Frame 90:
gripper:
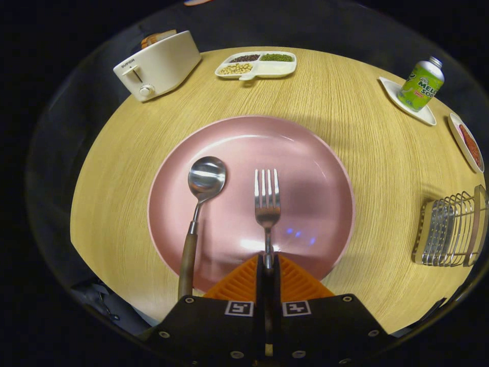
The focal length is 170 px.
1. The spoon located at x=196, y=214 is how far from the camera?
16.2 cm
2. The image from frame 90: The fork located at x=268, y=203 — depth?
16.1 cm
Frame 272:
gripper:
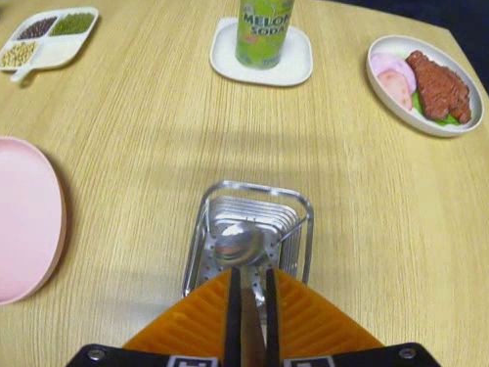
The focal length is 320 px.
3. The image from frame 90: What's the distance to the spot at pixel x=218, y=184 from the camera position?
17.3 cm
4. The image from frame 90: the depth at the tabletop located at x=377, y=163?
16.1 cm
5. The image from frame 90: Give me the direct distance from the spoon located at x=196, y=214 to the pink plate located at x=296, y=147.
13.2 cm
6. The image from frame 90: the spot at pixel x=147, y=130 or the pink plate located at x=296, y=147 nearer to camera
The pink plate located at x=296, y=147
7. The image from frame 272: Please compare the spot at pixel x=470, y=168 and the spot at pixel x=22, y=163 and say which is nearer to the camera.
The spot at pixel x=22, y=163
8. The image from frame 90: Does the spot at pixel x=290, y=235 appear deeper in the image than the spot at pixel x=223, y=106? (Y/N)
N
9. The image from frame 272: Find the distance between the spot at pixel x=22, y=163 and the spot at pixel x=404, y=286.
42.8 cm
